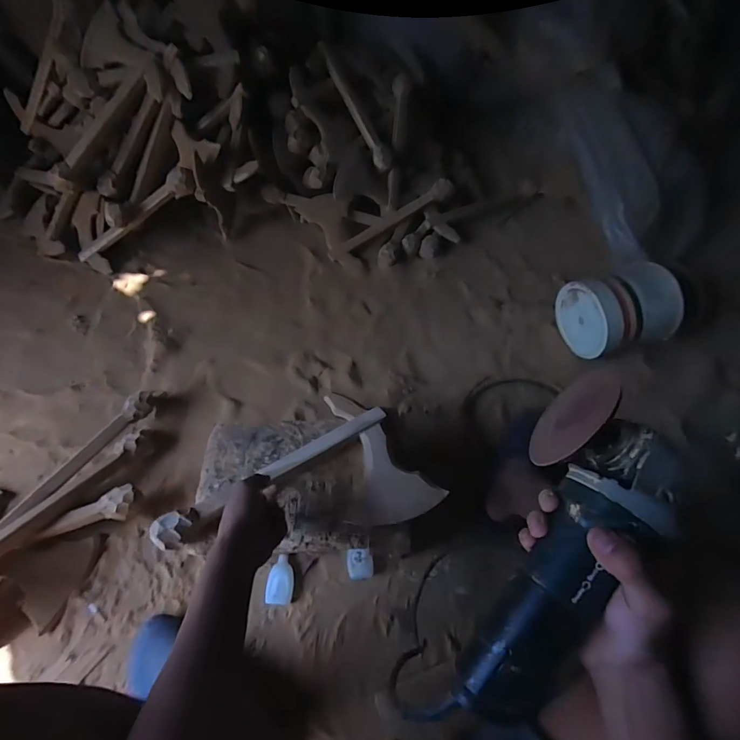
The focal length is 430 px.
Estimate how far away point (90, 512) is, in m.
0.737
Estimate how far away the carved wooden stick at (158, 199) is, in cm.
108.6
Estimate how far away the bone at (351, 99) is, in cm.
113.9
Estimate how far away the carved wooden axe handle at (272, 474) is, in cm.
64.5
